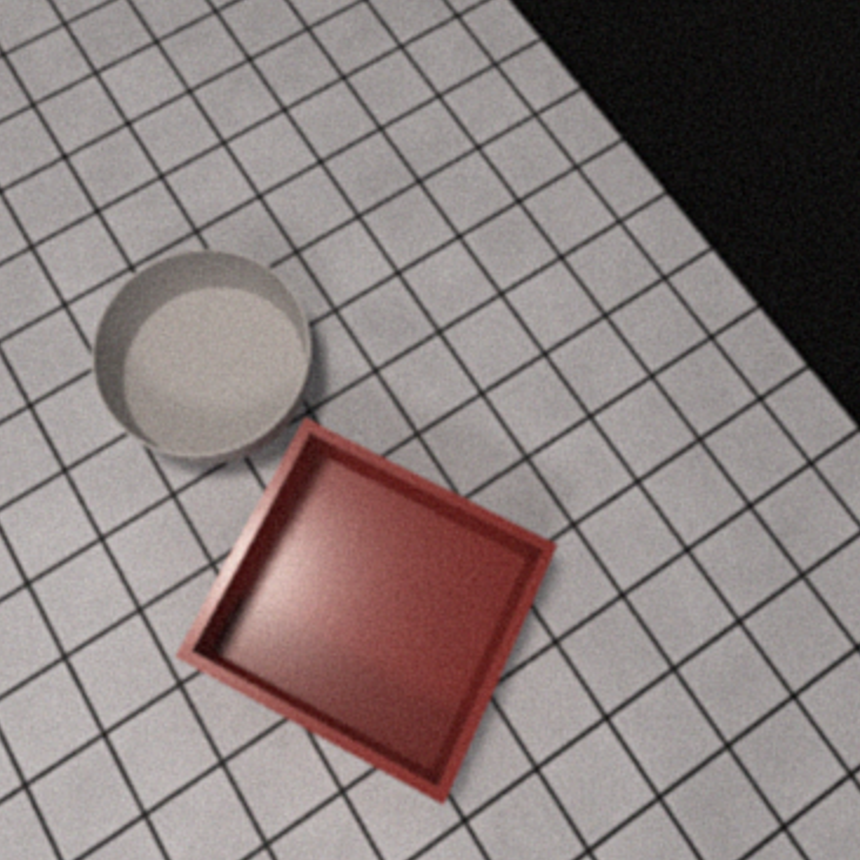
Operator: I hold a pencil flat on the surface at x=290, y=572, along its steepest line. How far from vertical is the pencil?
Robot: 90°
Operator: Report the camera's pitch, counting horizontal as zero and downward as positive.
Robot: 77°
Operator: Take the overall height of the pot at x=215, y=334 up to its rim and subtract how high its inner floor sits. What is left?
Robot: 4.2 cm
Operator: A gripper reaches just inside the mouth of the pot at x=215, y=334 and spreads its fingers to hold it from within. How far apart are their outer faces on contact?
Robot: 11.0 cm
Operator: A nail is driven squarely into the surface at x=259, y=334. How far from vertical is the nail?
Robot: 0°
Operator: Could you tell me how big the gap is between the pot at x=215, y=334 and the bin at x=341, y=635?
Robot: 1.1 cm
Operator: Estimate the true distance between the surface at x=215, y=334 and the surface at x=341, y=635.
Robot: 17.9 cm
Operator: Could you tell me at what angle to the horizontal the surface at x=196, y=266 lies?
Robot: 86°
